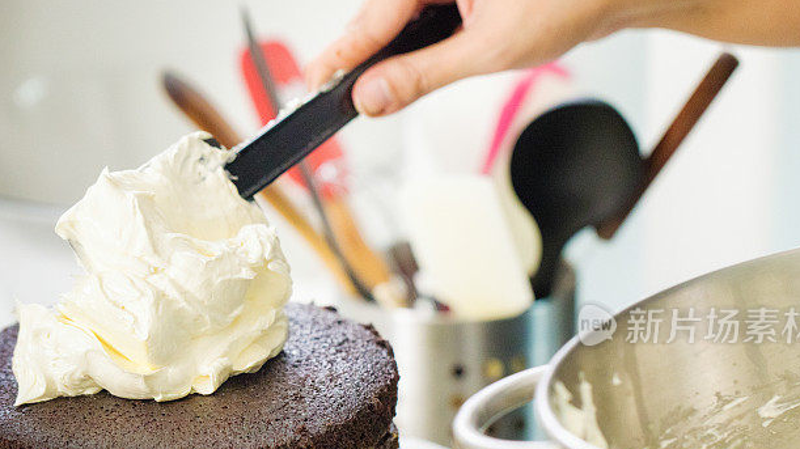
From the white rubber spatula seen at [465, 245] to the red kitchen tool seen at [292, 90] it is 13.0 centimeters.
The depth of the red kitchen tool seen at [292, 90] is 85.0 centimeters.
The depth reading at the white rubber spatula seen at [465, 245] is 78.5 centimeters.
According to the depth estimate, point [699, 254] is 101.6 centimeters from the camera.
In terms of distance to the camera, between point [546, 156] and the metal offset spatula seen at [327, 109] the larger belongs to point [546, 156].
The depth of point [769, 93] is 95.1 centimeters.
